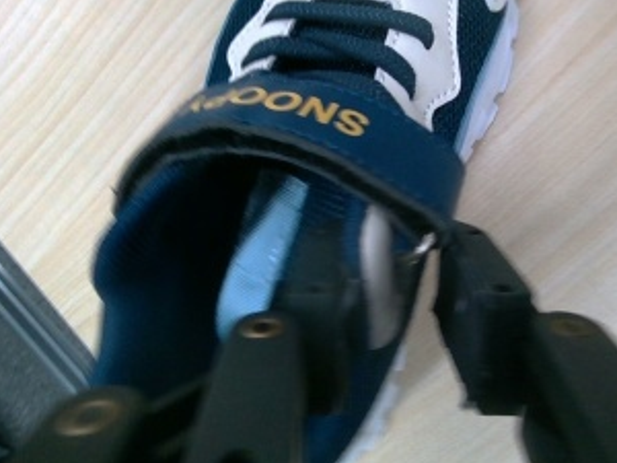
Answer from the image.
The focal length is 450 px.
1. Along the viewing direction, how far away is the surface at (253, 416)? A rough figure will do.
about 0.05m
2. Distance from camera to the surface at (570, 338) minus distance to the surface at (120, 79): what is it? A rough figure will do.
about -0.13m
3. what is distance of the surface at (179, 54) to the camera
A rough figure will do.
about 0.19m
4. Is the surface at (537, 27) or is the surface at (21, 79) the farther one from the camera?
the surface at (21, 79)
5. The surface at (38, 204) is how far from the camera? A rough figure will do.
about 0.21m
